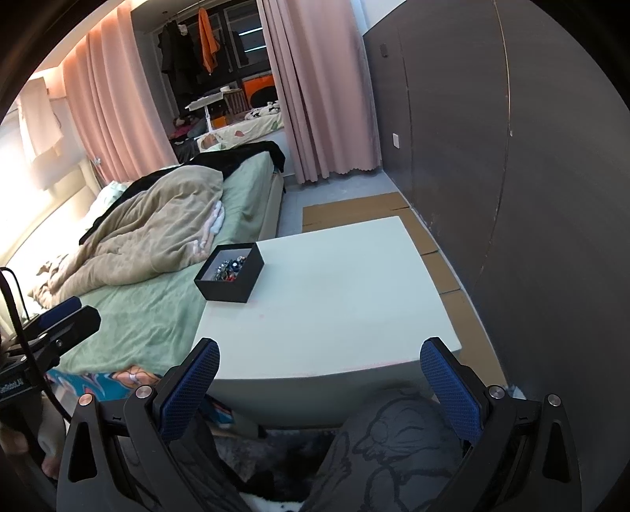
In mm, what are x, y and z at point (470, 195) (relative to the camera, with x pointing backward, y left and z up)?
(-707, -535, 265)

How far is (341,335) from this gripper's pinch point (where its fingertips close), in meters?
0.236

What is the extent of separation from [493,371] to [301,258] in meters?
0.720

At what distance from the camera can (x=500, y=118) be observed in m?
0.410

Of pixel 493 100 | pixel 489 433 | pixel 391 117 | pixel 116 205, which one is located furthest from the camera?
pixel 391 117

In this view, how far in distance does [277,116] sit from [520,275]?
1.823 metres

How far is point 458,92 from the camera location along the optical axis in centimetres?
54.1

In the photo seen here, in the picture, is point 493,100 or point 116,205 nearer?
point 493,100

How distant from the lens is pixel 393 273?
1.396 feet

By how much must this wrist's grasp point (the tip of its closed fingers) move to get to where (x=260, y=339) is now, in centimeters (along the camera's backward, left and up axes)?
(-24.9, 9.5, -7.5)

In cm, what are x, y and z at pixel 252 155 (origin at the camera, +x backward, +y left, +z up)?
(-133.7, 40.3, 70.7)

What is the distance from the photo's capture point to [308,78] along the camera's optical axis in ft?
4.249

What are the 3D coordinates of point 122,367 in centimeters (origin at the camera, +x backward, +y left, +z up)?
(-36.3, 42.0, -20.7)

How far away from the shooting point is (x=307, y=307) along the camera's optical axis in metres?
0.412

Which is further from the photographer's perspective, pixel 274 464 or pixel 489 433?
pixel 274 464

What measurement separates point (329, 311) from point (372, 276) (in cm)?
10.4

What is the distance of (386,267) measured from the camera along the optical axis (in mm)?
441

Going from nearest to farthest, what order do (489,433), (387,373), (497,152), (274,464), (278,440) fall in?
(489,433), (387,373), (497,152), (274,464), (278,440)

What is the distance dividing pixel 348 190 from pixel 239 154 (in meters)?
0.808

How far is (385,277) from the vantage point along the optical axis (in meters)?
0.423

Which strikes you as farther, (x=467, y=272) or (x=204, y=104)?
(x=204, y=104)

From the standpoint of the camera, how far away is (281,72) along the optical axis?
4.041ft

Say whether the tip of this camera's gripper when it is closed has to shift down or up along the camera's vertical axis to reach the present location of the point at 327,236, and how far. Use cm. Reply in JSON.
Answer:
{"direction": "up", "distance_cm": 11.6}

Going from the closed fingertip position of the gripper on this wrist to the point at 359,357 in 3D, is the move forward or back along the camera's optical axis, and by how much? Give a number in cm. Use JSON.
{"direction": "forward", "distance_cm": 19.0}

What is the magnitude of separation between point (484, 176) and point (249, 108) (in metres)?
2.429

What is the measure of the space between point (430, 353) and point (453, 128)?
0.908m

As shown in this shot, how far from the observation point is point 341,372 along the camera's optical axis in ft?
1.010
